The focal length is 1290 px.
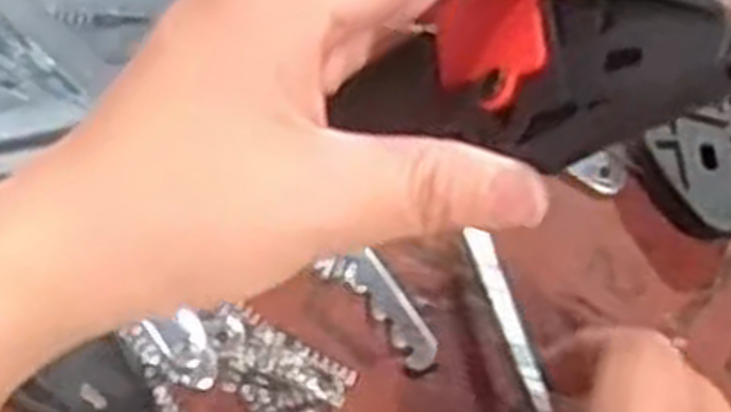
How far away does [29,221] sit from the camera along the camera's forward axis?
0.902ft

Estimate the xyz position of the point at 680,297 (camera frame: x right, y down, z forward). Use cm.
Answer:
(9.8, 3.0, 42.7)

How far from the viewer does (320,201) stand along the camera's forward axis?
28.7 cm

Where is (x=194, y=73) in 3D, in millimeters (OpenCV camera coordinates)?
(-37, -29, 281)

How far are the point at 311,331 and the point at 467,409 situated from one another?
0.054 m

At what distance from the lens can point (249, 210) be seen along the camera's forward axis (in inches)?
11.19

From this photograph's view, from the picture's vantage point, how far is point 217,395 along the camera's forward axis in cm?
39.9

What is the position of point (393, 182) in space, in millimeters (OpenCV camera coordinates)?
(6, -5, 289)

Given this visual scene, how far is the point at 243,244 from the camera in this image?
0.937 feet

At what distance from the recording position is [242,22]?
28.1 cm

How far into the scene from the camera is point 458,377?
1.352 feet

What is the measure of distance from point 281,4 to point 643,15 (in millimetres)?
76

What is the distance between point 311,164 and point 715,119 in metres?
0.200

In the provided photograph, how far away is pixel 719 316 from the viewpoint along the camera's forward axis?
42.5cm

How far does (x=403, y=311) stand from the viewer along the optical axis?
415 millimetres

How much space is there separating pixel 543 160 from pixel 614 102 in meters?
0.020
